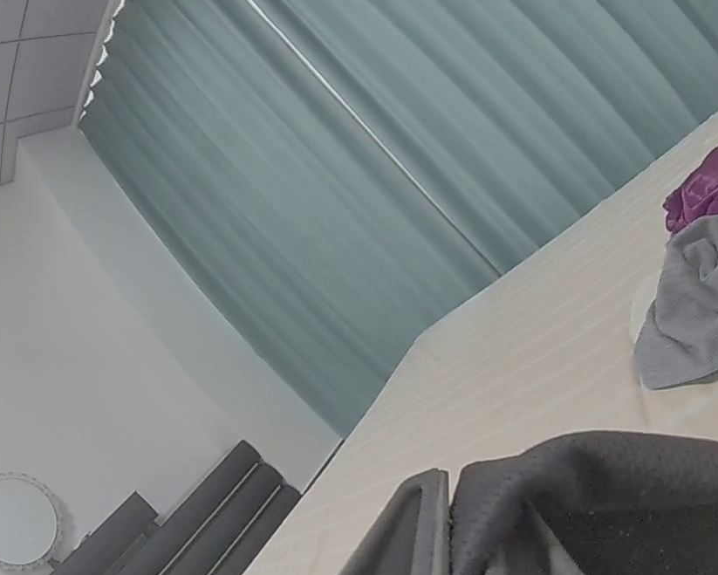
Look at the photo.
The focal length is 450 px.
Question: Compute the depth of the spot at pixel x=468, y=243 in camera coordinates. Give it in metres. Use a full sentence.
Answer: The estimated depth of the spot at pixel x=468, y=243 from the camera is 1.857 m.

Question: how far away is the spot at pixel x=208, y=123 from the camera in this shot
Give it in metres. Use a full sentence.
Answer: Seen from the camera, the spot at pixel x=208, y=123 lies at a depth of 2.287 m.

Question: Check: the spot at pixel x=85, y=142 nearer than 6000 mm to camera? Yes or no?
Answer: yes

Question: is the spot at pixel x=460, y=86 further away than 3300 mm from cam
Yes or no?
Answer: no

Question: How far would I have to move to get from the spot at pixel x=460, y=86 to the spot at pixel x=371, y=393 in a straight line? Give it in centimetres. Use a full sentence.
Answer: The 3D distance between the spot at pixel x=460, y=86 and the spot at pixel x=371, y=393 comes to 174.8 cm.

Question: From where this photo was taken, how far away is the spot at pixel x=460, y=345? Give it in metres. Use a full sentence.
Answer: In camera coordinates, the spot at pixel x=460, y=345 has a depth of 1.208 m.

